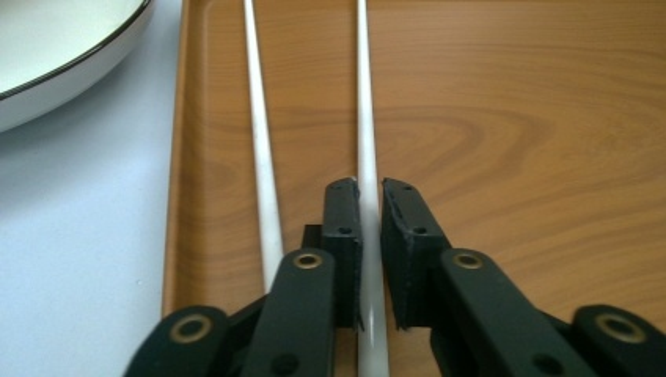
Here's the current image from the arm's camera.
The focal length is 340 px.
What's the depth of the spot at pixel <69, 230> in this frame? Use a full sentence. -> The depth at the spot at pixel <69, 230> is 4.2 inches.
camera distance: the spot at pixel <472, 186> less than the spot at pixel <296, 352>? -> No.
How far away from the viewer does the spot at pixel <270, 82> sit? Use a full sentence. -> The spot at pixel <270, 82> sits 5.9 inches from the camera.
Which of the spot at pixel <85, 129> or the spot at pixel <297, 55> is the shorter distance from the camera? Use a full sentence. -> Of the spot at pixel <85, 129> and the spot at pixel <297, 55>, nearest the camera position is the spot at pixel <85, 129>.
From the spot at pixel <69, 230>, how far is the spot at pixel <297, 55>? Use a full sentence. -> As the crow flies, the spot at pixel <69, 230> to the spot at pixel <297, 55> is 4.5 inches.
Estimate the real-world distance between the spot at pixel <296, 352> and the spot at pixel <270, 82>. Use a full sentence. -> From the spot at pixel <296, 352> to the spot at pixel <270, 82> it is 4.9 inches.
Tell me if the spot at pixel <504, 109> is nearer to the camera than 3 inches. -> No.
